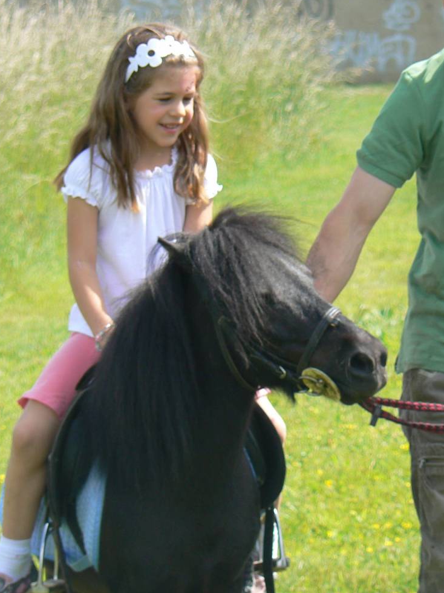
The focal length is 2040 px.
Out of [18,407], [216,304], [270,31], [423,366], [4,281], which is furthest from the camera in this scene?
[270,31]

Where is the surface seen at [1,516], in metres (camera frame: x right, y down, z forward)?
(-0.77, 0.77, 7.15)

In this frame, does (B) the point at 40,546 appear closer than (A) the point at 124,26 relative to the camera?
Yes

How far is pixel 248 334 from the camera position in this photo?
204 inches

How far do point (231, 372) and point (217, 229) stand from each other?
0.39m

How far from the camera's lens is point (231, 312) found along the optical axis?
520cm

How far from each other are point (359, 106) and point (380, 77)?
7.20 m

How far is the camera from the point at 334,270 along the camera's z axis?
6088 mm

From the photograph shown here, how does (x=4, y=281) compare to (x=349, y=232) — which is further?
(x=4, y=281)

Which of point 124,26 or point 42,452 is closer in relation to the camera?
point 42,452

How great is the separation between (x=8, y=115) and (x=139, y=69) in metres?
14.0

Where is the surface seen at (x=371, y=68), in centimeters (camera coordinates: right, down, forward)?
(303, -462, 4126)

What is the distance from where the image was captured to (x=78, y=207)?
23.0 ft

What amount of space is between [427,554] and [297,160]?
2283 cm

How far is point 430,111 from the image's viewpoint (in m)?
6.08

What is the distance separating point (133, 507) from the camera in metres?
5.86

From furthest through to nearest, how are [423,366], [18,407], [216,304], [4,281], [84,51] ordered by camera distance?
[84,51], [4,281], [18,407], [423,366], [216,304]

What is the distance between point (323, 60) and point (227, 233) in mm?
28066

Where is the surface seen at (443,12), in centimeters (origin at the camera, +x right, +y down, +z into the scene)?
(468, -601, 4312)

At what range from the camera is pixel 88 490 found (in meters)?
6.17

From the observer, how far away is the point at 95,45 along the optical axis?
24.4 m

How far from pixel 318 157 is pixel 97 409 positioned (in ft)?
76.4

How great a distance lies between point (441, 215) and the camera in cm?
618
